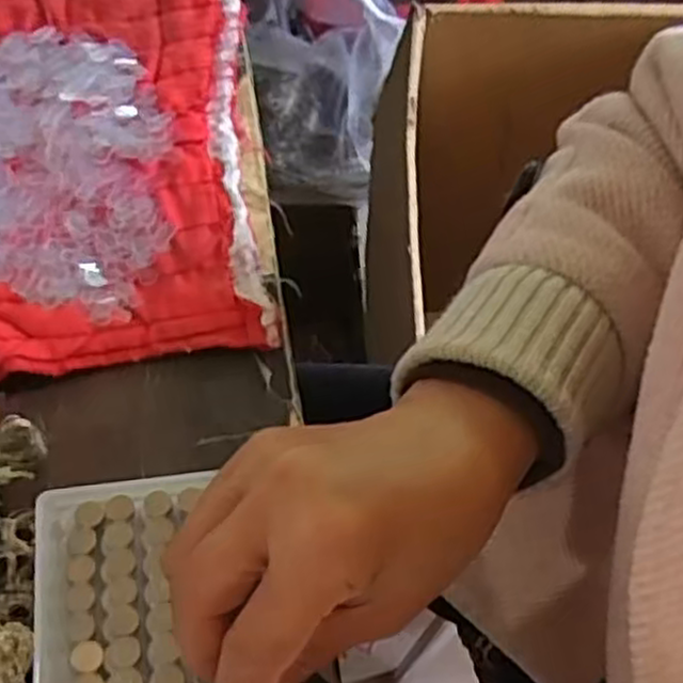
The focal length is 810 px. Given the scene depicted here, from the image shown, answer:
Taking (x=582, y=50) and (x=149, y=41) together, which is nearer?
(x=149, y=41)

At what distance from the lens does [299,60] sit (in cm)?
144.8

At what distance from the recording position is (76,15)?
0.507 m

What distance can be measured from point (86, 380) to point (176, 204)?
10.6 centimetres

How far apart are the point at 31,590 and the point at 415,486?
0.160 meters

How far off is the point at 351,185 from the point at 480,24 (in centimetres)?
50.7

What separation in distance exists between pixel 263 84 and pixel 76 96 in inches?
39.31

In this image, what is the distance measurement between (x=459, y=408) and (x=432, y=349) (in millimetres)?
26

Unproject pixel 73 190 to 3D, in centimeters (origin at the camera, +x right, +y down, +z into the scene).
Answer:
(-13.7, -7.3, 42.6)

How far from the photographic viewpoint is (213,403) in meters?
0.359

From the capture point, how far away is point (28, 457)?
1.111 feet

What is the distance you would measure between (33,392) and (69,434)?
2.9 cm

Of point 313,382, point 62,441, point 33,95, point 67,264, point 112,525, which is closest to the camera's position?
point 112,525

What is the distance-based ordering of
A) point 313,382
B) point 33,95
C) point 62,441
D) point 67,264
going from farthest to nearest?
point 313,382 → point 33,95 → point 67,264 → point 62,441

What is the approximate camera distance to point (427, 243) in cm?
99.9

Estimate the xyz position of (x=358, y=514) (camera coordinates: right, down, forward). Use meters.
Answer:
(0.004, 0.051, 0.228)

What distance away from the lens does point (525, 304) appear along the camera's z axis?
11.86 inches

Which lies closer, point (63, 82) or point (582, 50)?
point (63, 82)

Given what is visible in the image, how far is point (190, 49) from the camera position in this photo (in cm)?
48.7

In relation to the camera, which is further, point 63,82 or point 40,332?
point 63,82

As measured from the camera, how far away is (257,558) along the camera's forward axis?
236mm

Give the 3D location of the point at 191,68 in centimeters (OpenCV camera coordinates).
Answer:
(-8.4, -14.4, 47.7)

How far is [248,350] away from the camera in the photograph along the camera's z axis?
37.4 centimetres
